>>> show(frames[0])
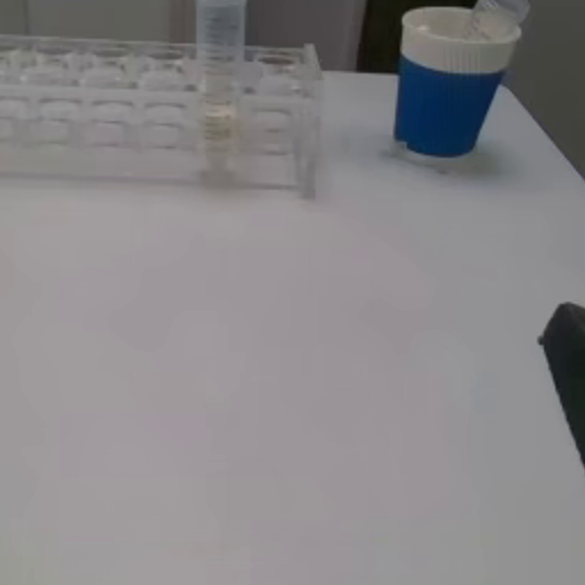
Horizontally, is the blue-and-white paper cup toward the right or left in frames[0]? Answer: right
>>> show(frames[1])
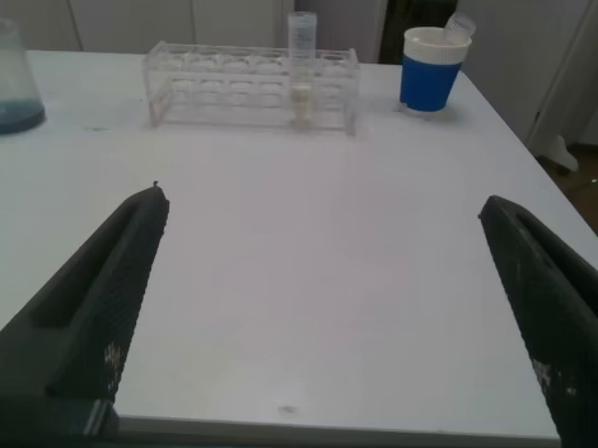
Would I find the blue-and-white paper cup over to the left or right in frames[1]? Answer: right
